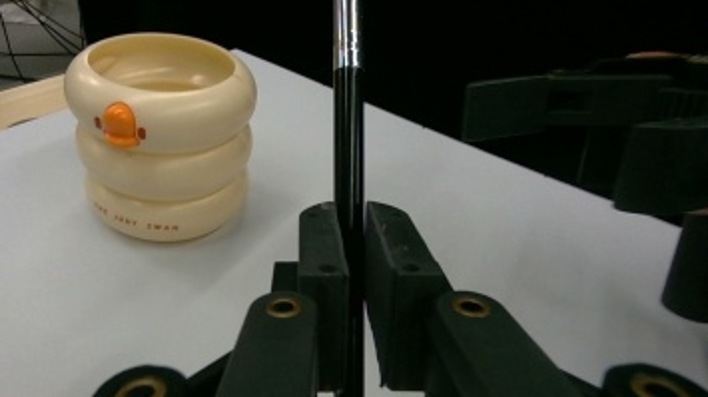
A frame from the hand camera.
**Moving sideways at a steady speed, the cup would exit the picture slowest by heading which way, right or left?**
right

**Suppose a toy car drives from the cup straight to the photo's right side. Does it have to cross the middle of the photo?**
yes

